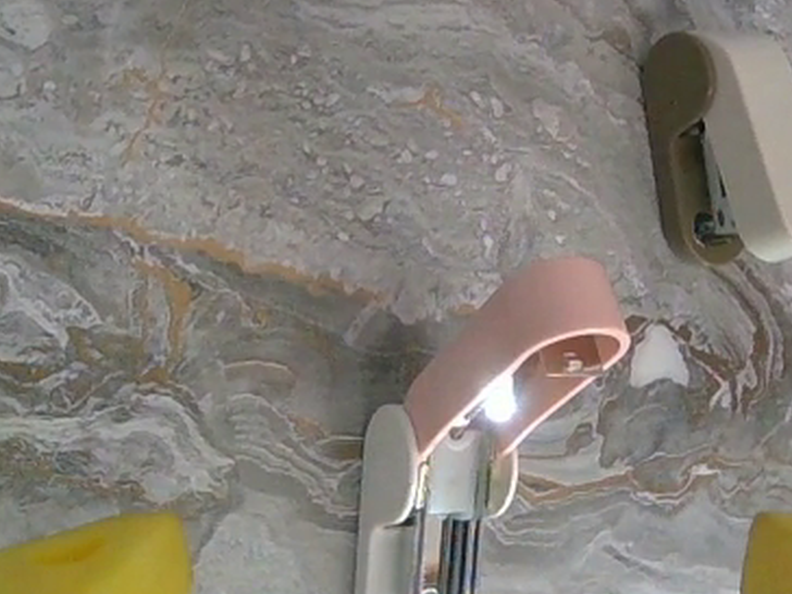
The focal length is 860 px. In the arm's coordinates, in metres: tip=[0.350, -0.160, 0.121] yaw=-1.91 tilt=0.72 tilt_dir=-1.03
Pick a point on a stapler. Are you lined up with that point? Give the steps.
Stapler: at (423, 553)
Spot straight below the gripper: (231, 441)
Error right in the image: about 0.037 m
Error up in the image: about -0.025 m
Image right, in the arm's axes = (cos(yaw), sin(yaw)) = (cos(-1.91), sin(-1.91)) = (-0.333, -0.943)
Image up, in the arm's axes = (-sin(yaw), cos(yaw)) = (0.943, -0.333)
Move = error right * image right + error up * image up = 0.037 * (-0.333, -0.943) + (-0.025) * (0.943, -0.333) = (-0.036, -0.027) m
New position = tip + move = (0.350, -0.160) + (-0.036, -0.027) = (0.314, -0.187) m
Distance to move = sqrt((-0.036)^2 + (-0.027)^2) = 0.045 m
Lined up (within 0.02 m)? 0.045 >= 0.02, so no
